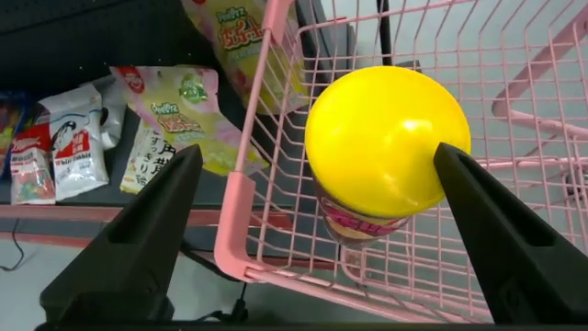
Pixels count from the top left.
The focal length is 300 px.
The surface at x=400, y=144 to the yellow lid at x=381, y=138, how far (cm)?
About 0.7 cm.
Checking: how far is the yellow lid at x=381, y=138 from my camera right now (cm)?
About 11.6 cm.
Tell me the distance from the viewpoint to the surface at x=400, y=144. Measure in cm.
About 11.5 cm.
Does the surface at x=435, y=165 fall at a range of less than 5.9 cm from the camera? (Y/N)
N.
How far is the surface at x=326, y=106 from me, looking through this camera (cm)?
About 12.8 cm.
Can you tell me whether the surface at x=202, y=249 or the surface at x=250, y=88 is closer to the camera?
The surface at x=250, y=88.
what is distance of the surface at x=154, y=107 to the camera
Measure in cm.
About 38.6 cm.
